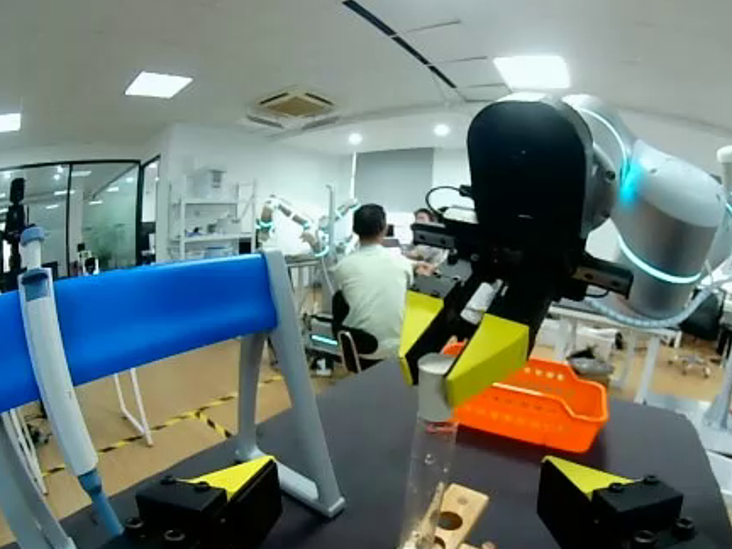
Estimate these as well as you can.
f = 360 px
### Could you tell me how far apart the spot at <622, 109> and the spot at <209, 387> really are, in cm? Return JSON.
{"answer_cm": 450}

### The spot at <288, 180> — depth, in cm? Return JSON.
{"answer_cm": 566}

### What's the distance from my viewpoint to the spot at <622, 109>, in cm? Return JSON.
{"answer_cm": 273}

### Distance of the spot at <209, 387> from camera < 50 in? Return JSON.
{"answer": false}

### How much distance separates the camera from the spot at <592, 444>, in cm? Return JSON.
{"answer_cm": 42}

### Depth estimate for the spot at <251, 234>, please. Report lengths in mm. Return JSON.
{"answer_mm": 5025}

